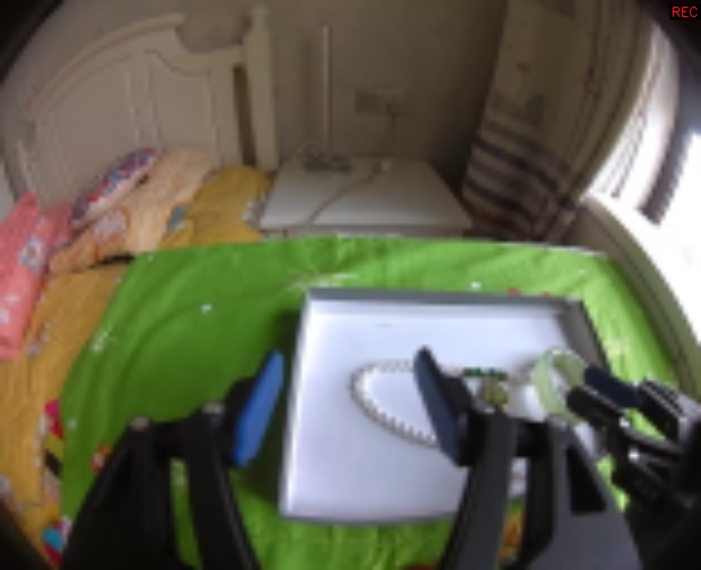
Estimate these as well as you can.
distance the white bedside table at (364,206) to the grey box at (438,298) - 457 mm
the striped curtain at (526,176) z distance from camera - 551 mm
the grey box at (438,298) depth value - 222 mm
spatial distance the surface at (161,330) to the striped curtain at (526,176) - 801 mm
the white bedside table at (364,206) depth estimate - 629 mm
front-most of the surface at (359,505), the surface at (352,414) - the surface at (359,505)
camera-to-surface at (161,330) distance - 213 mm
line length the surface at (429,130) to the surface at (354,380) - 902 mm
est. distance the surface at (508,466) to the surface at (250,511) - 166 mm
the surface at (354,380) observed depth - 194 mm
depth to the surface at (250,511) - 124 mm
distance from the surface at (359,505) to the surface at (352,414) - 67 mm
